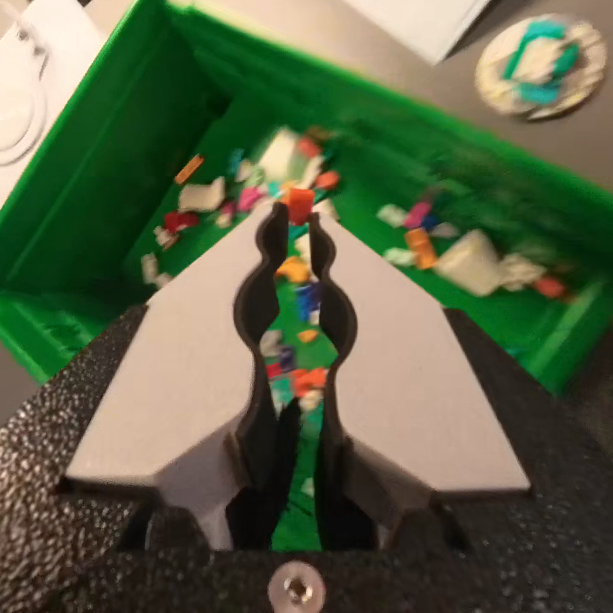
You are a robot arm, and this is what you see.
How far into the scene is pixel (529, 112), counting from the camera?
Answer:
about 273 mm
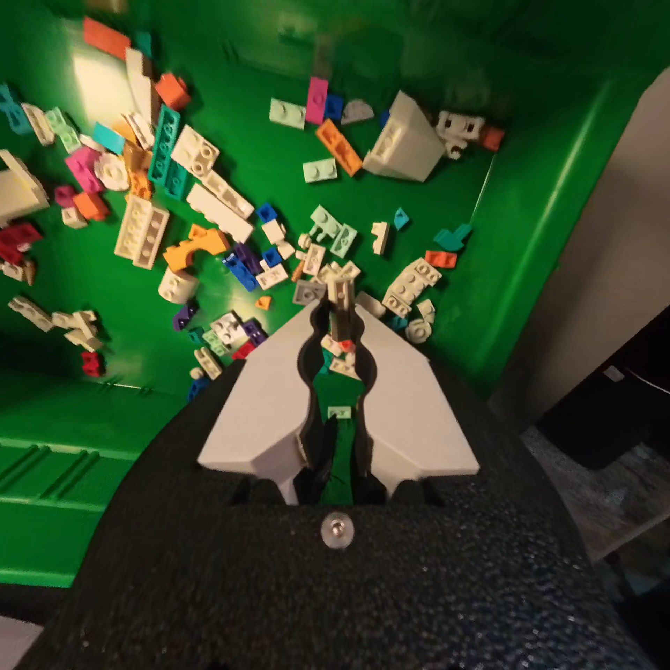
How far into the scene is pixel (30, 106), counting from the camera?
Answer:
about 126 mm
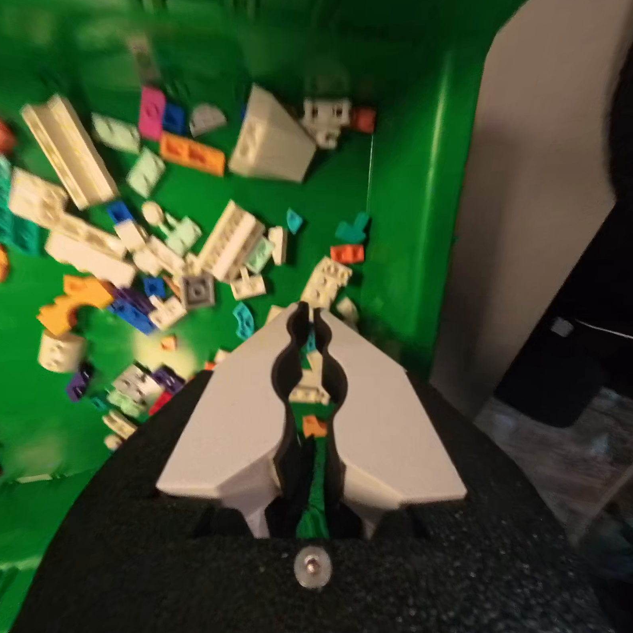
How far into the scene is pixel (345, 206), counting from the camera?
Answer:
about 168 mm
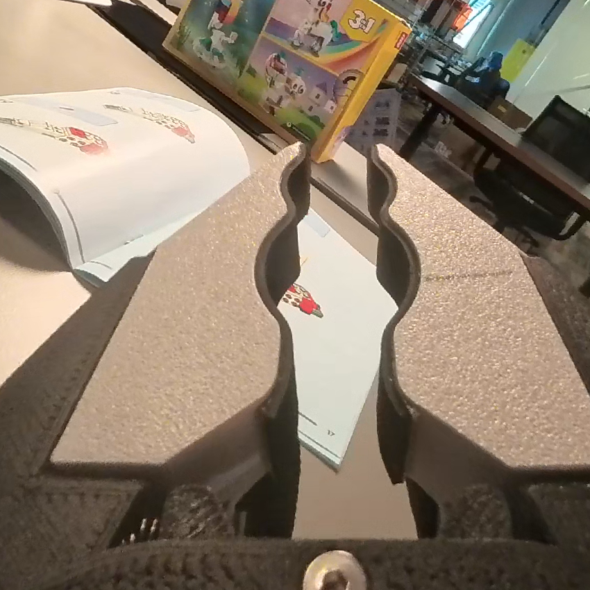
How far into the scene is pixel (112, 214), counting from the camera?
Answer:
about 248 mm
